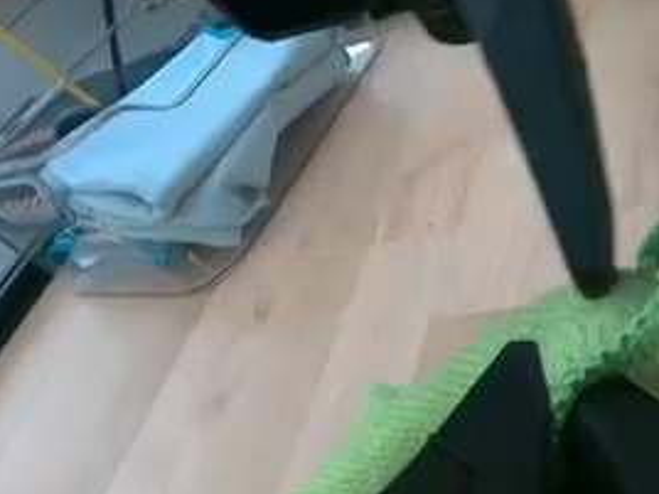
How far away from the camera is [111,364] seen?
0.43 metres

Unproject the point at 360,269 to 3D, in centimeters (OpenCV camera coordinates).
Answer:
(1.6, 1.0, 37.3)

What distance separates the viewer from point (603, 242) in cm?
10.2

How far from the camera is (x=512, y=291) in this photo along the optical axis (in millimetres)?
309

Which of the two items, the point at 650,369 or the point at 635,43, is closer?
the point at 650,369

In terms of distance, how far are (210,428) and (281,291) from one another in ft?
0.25

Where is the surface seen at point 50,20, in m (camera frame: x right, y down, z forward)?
(-1.553, -1.290, 4.858)

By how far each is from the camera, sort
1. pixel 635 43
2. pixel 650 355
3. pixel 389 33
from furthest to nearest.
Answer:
pixel 389 33, pixel 635 43, pixel 650 355

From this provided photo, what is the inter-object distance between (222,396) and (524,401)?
29.4 centimetres

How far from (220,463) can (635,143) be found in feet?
0.72

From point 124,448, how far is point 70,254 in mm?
147

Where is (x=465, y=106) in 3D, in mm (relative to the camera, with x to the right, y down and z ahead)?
(74, -76, 423)

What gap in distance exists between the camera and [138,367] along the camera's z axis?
0.42 meters

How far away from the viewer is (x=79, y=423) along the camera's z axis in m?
0.41

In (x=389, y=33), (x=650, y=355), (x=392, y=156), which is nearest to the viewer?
(x=650, y=355)

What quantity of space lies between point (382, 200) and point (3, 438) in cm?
22.7

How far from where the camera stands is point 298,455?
31.2 cm

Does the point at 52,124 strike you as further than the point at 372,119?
Yes

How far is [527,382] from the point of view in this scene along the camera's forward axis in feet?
0.29

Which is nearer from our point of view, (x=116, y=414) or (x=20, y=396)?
(x=116, y=414)

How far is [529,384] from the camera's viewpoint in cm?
8.7

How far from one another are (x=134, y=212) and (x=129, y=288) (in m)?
0.06

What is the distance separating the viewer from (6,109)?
4.23m
